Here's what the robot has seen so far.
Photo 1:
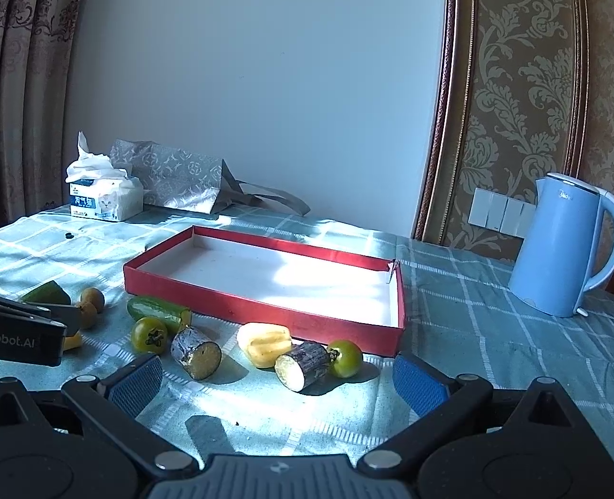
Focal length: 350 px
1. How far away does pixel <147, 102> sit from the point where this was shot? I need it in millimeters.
roughly 979 mm
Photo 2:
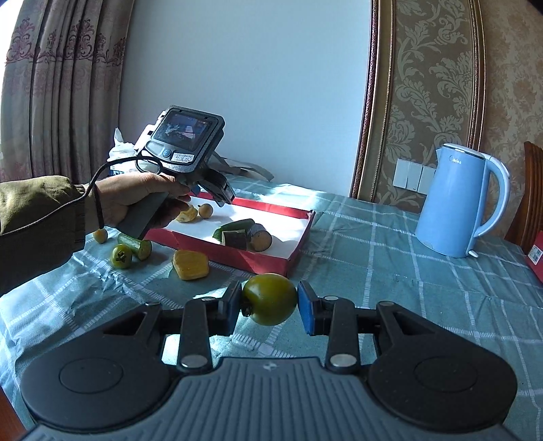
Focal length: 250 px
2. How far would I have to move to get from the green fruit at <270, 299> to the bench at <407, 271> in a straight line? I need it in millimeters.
roughly 344 mm
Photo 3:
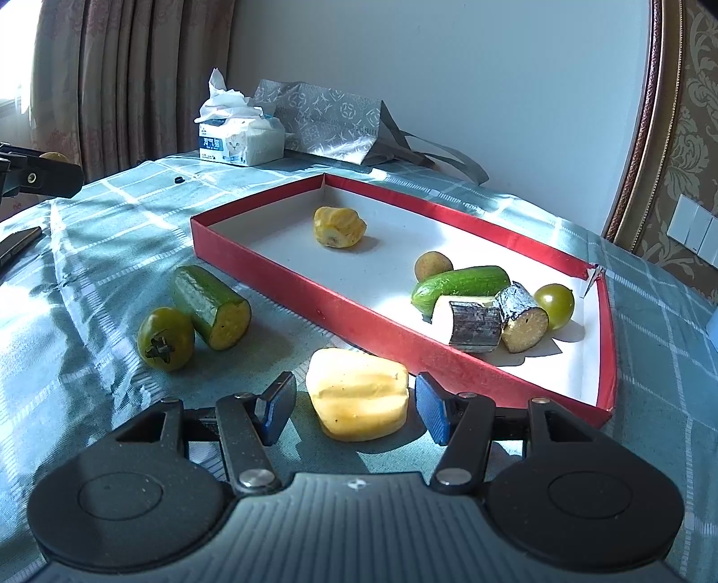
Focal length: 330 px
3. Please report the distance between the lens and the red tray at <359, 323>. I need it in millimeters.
roughly 182 mm
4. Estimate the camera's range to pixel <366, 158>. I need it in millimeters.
roughly 498 mm
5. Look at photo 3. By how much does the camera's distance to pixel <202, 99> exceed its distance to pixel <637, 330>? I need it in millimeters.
roughly 676 mm
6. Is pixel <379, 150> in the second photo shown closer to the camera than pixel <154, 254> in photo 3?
no
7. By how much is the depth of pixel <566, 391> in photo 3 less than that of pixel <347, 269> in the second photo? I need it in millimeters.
198 mm
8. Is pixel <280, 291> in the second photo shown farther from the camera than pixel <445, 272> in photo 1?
no
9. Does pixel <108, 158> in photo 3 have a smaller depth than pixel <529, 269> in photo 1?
no
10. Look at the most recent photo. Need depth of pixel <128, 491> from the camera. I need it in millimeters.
roughly 43 mm
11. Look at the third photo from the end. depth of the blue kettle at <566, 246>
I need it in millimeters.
roughly 480 mm
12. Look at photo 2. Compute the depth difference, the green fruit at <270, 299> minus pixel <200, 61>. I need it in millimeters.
roughly -768 mm
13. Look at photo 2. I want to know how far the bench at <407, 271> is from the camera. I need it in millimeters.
roughly 378 mm
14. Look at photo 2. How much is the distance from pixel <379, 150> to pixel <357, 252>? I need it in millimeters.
roughly 434 mm
